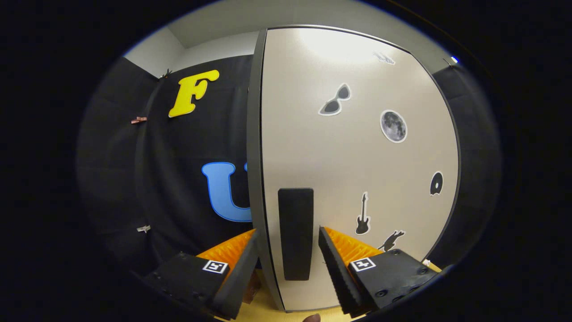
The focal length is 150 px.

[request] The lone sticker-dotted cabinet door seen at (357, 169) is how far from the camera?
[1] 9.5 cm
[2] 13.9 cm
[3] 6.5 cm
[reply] [2]
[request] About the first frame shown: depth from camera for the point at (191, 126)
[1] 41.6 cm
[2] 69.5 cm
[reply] [1]
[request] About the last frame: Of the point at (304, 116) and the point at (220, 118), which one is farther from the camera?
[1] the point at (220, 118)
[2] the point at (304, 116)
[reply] [1]
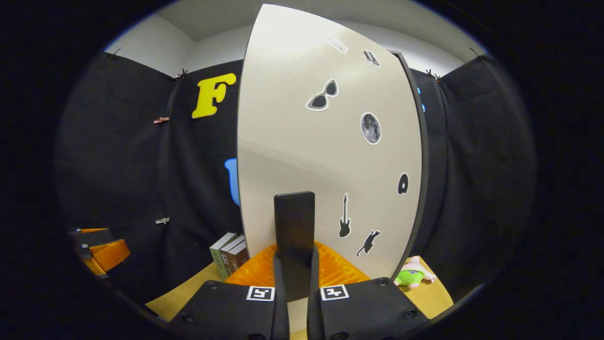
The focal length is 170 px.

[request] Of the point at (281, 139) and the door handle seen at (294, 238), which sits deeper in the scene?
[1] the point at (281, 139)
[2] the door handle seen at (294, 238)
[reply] [1]
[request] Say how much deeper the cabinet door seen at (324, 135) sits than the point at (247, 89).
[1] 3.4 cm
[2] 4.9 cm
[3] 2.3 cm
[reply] [1]
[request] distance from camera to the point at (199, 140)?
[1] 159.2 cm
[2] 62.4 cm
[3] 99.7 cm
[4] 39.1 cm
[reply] [2]
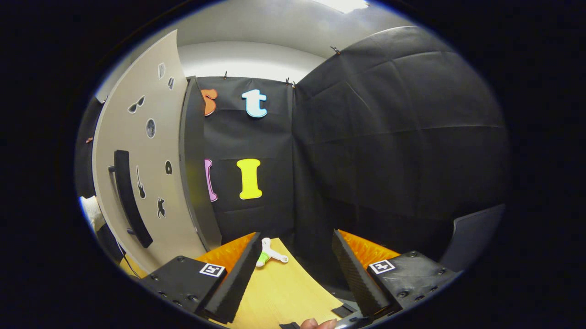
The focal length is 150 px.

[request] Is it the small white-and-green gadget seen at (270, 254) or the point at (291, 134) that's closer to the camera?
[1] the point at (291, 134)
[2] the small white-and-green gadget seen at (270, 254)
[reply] [2]
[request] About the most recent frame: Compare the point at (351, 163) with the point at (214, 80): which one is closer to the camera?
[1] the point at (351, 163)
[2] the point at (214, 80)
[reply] [1]
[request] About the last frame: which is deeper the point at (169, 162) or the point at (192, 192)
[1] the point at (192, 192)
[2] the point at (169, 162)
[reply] [1]
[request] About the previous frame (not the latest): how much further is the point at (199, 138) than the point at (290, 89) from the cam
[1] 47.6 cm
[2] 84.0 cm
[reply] [1]
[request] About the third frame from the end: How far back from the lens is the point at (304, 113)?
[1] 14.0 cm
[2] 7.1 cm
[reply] [1]
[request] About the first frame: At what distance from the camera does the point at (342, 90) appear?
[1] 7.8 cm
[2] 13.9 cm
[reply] [2]
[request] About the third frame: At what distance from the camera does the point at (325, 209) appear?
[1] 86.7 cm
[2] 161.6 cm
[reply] [1]
